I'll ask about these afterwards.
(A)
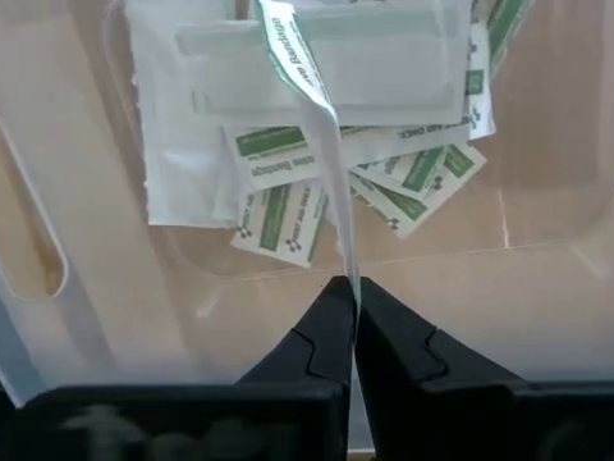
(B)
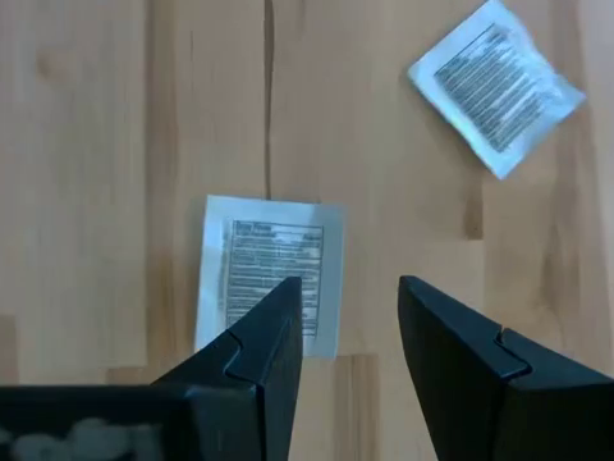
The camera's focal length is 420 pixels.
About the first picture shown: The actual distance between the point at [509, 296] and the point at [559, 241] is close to 2.8 centimetres.
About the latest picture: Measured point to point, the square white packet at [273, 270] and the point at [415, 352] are 7.4 centimetres apart.
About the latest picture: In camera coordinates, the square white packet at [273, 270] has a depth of 15.6 centimetres.
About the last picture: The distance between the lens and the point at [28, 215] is 14.8 centimetres.
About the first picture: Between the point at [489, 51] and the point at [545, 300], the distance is 9.7 centimetres.
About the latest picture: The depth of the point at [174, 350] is 15.4 centimetres.
